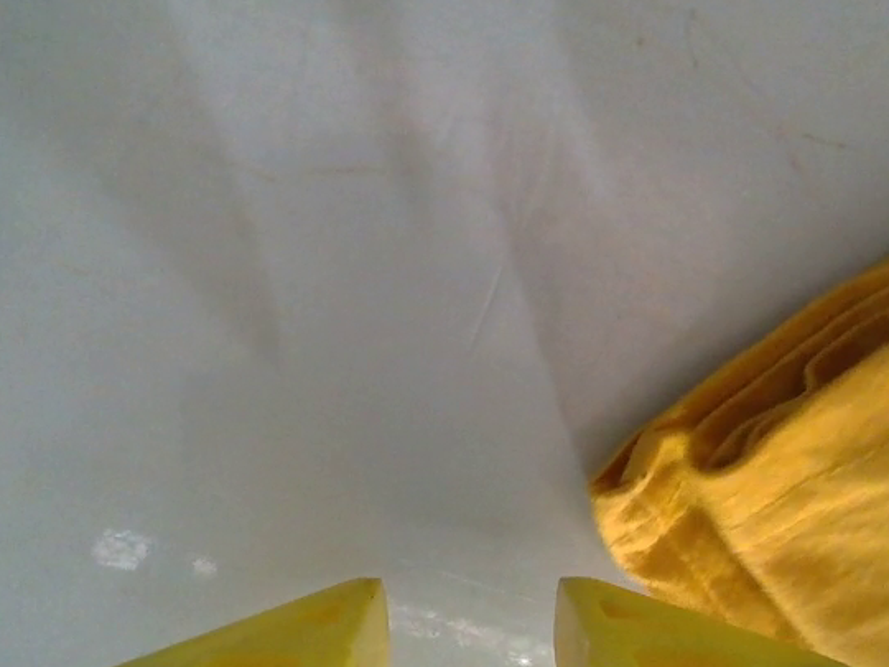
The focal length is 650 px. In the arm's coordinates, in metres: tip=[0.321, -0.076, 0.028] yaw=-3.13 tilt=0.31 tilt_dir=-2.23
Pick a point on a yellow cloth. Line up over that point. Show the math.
Yellow cloth: at (800, 503)
Spot straight below the gripper: (458, 576)
Error right in the image ≈ 0.058 m
Error up in the image ≈ 0.008 m
Image right, in the arm's axes = (cos(yaw), sin(yaw)) = (cos(-3.13), sin(-3.13)) = (-1.000, -0.012)
Image up, in the arm's axes = (-sin(yaw), cos(yaw)) = (0.012, -1.000)
Move = error right · image right + error up · image up = 0.058 · (-1.000, -0.012) + 0.008 · (0.012, -1.000) = (-0.058, -0.009) m
New position = tip + move = (0.321, -0.076) + (-0.058, -0.009) = (0.263, -0.085) m
Distance to move = √((-0.058)² + (-0.009)²) = 0.059 m
Lined up before the move (within 0.02 m)? 0.059 ≥ 0.02, so no
